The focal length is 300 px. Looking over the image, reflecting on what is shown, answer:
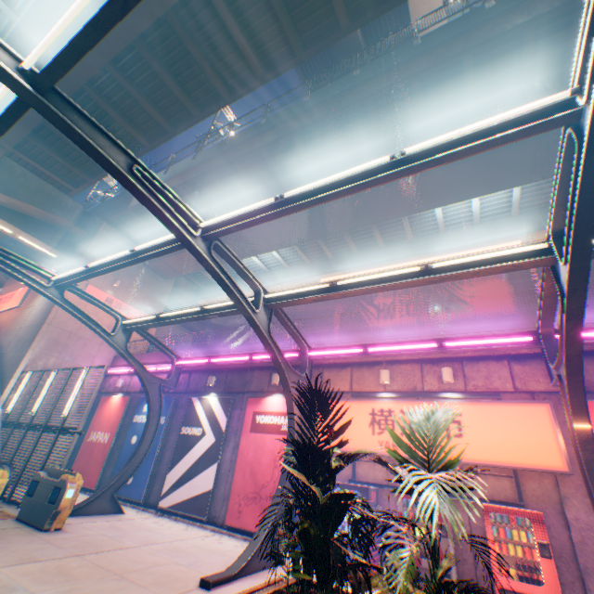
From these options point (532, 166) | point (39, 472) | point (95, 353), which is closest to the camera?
point (39, 472)

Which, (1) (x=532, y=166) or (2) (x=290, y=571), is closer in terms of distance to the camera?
(2) (x=290, y=571)

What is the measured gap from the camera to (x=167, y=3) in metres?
8.94

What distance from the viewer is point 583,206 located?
174 inches

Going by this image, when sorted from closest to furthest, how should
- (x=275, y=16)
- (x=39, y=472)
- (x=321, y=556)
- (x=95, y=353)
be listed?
(x=321, y=556) → (x=39, y=472) → (x=275, y=16) → (x=95, y=353)

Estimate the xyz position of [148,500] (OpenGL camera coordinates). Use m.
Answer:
(-6.29, -8.60, -12.54)

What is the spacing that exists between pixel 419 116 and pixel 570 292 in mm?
9974

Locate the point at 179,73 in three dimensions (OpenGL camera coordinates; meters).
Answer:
(-4.81, 9.15, -12.18)

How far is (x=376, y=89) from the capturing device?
11820 millimetres

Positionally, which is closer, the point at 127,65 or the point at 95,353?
the point at 127,65

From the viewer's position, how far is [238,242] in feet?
60.5

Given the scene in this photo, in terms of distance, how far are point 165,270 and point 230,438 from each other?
14.7 meters

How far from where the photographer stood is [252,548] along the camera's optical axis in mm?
7125

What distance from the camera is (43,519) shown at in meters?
8.21

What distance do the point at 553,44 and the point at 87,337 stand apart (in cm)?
2536

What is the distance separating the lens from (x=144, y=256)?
26.8 ft

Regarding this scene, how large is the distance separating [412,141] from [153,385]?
1587 cm

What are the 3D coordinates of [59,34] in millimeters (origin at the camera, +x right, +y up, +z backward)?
(-3145, 3478, -3939)

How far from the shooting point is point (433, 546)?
3.53 m

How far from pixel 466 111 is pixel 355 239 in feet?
29.1

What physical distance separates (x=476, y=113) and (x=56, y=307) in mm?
22960

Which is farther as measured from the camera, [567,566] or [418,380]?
[418,380]

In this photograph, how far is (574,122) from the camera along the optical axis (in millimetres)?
4062
